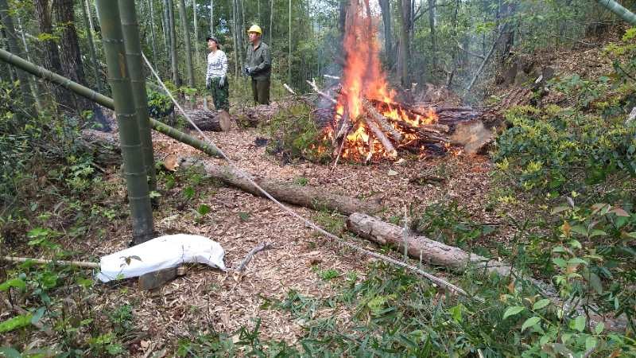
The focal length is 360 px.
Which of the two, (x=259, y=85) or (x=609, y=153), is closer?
(x=609, y=153)

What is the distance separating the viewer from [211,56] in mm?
8281

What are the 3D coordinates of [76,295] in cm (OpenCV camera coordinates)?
(-167, 80, 246)

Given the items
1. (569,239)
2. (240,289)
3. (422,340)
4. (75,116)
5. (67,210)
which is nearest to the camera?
(569,239)

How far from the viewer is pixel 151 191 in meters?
3.76

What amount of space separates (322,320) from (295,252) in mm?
1013

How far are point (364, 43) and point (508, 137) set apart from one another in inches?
165

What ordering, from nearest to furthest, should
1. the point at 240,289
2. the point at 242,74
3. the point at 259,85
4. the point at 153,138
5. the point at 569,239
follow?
the point at 569,239 < the point at 240,289 < the point at 153,138 < the point at 259,85 < the point at 242,74

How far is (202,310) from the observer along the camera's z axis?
2674 mm

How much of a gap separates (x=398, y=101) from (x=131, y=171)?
19.9 ft

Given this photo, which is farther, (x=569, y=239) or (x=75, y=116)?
(x=75, y=116)

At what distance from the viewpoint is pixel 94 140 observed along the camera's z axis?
15.8 feet

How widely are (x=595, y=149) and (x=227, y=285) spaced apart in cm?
387

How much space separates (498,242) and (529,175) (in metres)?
1.09

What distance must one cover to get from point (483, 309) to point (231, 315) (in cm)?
173

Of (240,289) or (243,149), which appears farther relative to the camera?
(243,149)

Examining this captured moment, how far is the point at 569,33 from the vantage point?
9930 mm

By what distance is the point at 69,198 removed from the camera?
3.80 m

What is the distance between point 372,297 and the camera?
2650 mm

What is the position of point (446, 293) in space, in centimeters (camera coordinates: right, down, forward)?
(89, 80, 248)

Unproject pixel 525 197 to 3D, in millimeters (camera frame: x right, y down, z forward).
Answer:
(2583, 233, 4441)

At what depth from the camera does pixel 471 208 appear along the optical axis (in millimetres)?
4500

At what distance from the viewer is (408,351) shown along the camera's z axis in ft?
6.73
